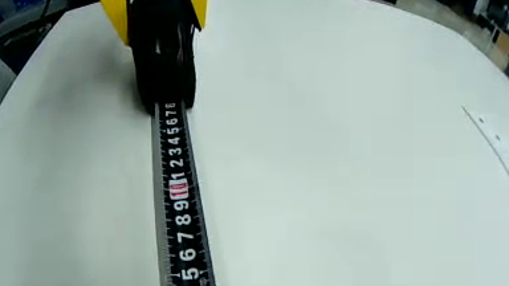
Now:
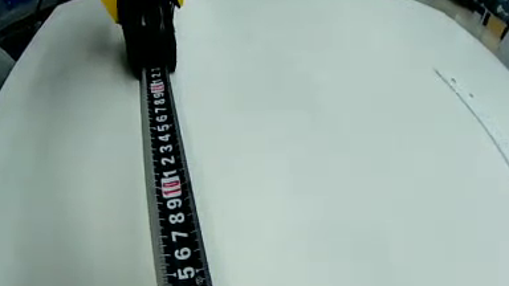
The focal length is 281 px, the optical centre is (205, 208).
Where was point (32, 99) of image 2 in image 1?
[33, 120]
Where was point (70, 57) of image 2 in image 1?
[76, 73]
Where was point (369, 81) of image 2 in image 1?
[394, 115]
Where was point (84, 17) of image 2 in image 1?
[91, 29]
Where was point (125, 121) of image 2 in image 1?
[134, 156]
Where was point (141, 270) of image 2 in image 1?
out of view
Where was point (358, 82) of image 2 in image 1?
[384, 116]
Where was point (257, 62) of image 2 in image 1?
[280, 91]
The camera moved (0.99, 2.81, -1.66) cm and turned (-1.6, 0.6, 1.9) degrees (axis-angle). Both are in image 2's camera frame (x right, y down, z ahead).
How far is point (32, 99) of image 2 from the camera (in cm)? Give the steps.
Same point in image 1: (33, 120)
Lens distortion: too large to triangulate
Depth ~ 23.7 cm
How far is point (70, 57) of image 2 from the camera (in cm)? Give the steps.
Same point in image 1: (76, 73)
Lens distortion: too large to triangulate
Depth ~ 27.5 cm
